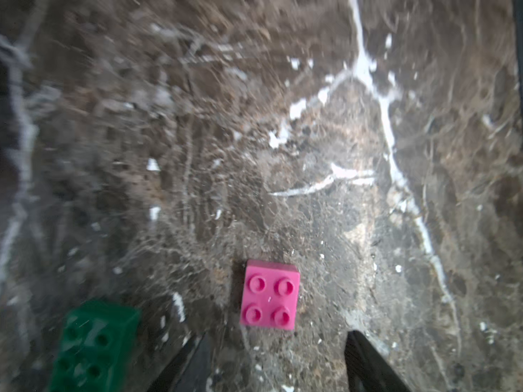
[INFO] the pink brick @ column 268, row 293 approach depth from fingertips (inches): 1.5
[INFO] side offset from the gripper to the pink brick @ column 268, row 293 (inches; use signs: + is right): -0.1
